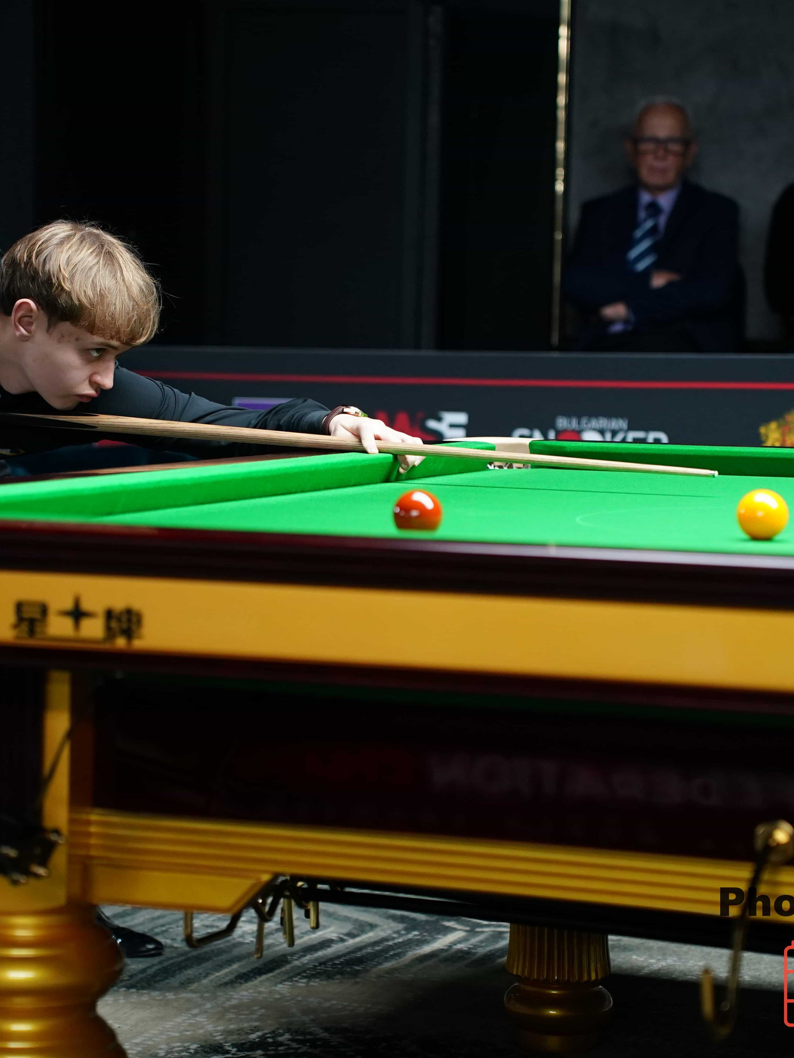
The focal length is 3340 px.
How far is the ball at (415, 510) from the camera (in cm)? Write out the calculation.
Edge pixels: (393, 510), (442, 510)
Physical span ≈ 5.1 cm
Span in the image = 442 - 393 = 49 px
Depth = focal length · physical span / span in the image = 3340 · 5.1 / 49 = 347.6 cm
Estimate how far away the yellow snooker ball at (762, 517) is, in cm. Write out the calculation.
Edge pixels: (736, 514), (789, 514)
Physical span ≈ 5.6 cm
Span in the image = 789 - 736 = 53 px
Depth = focal length · physical span / span in the image = 3340 · 5.6 / 53 = 352.9 cm
